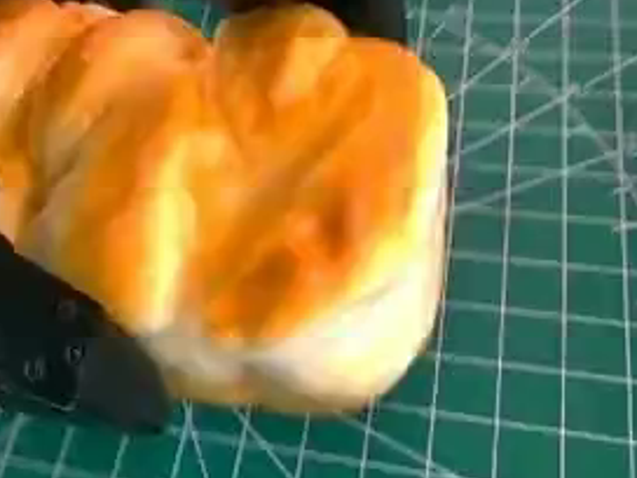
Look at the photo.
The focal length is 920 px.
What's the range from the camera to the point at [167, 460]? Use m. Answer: Around 0.149 m.
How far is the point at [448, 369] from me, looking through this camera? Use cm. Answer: It's 15.4 cm away.
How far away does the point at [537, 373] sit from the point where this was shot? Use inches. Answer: About 6.0 in.
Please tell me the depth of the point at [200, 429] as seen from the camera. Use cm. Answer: I'd estimate 15.2 cm.
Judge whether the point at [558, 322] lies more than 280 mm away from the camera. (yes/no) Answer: No.
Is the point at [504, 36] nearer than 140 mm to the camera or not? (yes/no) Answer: No.
